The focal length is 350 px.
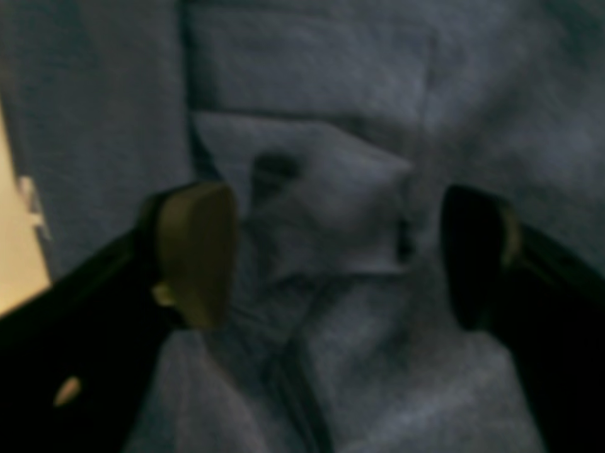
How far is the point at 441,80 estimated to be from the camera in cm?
13.1

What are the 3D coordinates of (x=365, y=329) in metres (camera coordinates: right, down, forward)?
(0.024, 0.040, 0.130)

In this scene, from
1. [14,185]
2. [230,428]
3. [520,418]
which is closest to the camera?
[520,418]

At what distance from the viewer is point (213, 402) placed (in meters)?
0.151

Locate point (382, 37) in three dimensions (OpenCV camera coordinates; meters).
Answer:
(0.034, -0.080, 0.144)

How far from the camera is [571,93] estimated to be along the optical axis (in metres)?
0.115

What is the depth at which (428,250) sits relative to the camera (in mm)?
126

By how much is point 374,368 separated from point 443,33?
134mm

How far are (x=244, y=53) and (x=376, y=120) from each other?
7.5 centimetres

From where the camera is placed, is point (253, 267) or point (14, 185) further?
point (14, 185)

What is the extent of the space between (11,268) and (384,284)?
21.3cm

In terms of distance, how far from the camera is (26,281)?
0.675 feet

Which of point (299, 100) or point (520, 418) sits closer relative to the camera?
point (520, 418)

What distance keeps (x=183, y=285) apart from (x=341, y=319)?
7.1 cm

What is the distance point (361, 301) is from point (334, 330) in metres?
0.015

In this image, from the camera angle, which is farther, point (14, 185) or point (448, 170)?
point (14, 185)

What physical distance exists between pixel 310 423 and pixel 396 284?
6.3 cm

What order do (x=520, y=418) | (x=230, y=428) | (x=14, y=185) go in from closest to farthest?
(x=520, y=418), (x=230, y=428), (x=14, y=185)

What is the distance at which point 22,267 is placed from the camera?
0.208 metres

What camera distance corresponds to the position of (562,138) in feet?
0.372

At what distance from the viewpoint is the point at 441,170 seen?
0.418 ft

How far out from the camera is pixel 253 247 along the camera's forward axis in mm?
126

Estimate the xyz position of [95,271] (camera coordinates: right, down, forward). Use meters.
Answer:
(-0.039, 0.009, 0.070)
